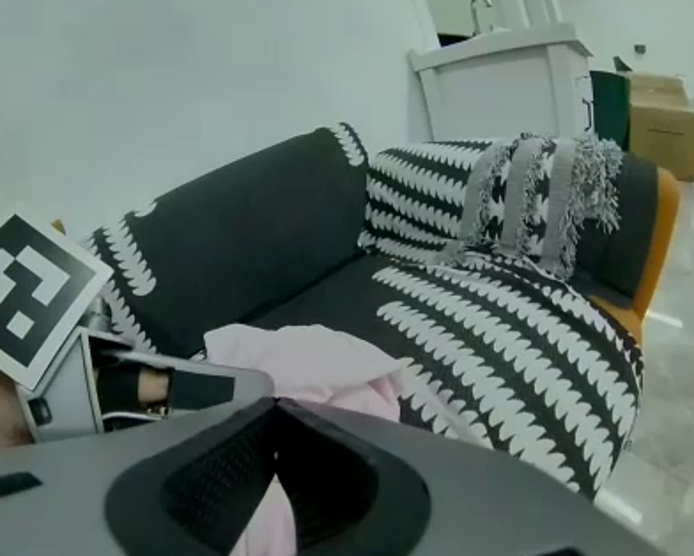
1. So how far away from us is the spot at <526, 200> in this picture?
About 372 millimeters.
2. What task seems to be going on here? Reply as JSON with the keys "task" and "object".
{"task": "handling a piece of cloth at a sofa with a gripper", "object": "pink cloth"}
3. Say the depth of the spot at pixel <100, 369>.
The camera is 101 millimeters from the spot at pixel <100, 369>.
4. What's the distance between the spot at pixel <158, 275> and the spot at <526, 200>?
About 597 millimeters apart.
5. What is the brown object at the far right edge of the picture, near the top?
A cardboard box
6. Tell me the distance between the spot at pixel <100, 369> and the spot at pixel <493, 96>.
~953 millimeters
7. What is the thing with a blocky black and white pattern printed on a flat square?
A fiducial marker tag
